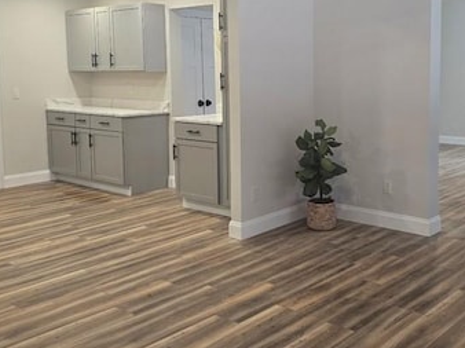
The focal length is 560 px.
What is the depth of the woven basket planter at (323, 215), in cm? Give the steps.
Edges: (321, 201), (321, 231)
Physical size ~ 26.6 cm
Size in the image = 231 - 201 = 30 px
Distance = focal length * physical size / size in the image = 560 * 26.6 / 30 = 496.5 cm
